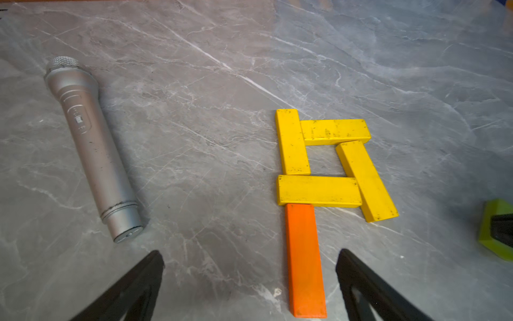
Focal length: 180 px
Input: To center the orange block on the gripper's axis, what sideways and vertical motion is required? I need it in centimeters.
Output: Right: 5.0 cm, down: 7.0 cm
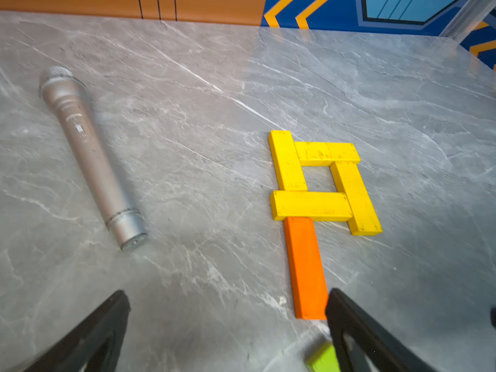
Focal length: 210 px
Input: To center the green bar at column 321, row 358 on the gripper's axis, what sideways and vertical motion is required? I need it in centimeters.
Output: Right: 7.6 cm, down: 11.0 cm
